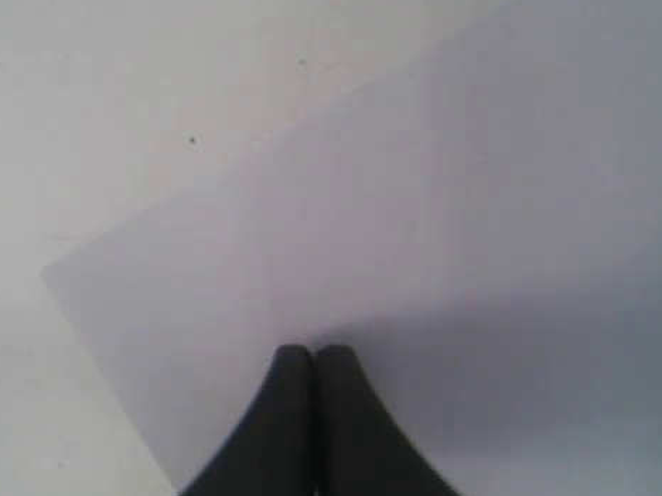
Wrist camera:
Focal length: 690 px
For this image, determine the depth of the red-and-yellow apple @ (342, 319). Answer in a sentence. There isn't a red-and-yellow apple in this view.
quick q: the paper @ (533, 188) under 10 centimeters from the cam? no
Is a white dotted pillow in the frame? no
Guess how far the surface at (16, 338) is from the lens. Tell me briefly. 11.7 centimeters.
